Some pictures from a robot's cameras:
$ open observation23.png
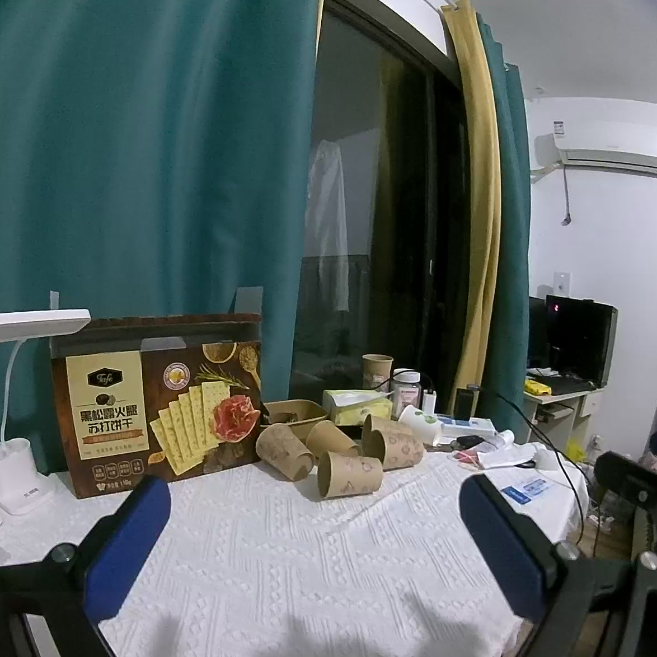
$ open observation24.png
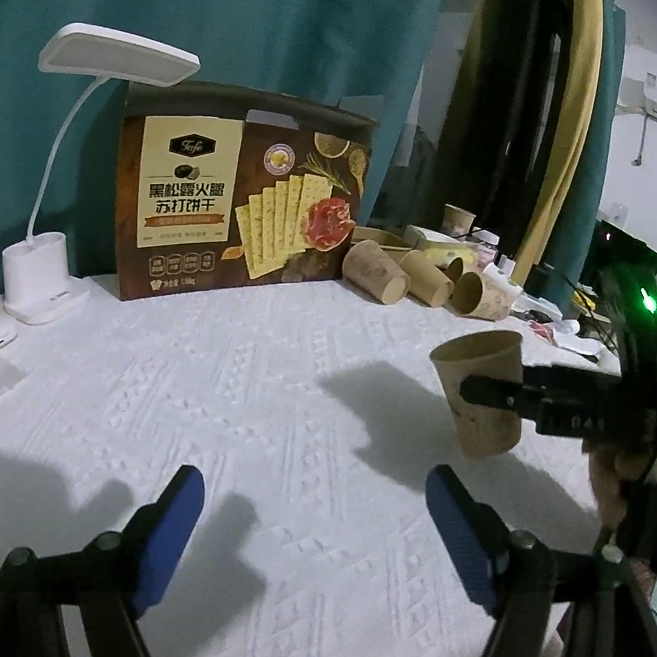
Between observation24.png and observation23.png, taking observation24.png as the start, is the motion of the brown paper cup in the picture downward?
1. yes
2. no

1

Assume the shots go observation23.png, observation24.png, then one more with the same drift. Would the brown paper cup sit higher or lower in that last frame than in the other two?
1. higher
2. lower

1

